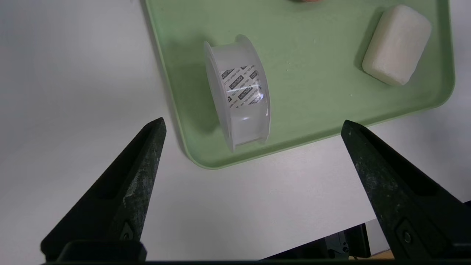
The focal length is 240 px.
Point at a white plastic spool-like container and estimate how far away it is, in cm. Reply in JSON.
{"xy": [234, 68], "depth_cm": 18.3}
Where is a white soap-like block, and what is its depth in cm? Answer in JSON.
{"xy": [403, 31], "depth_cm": 28.7}
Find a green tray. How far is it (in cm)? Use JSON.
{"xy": [310, 37], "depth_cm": 29.3}
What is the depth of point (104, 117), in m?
0.260
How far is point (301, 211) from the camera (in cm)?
31.9
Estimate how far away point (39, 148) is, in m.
0.251
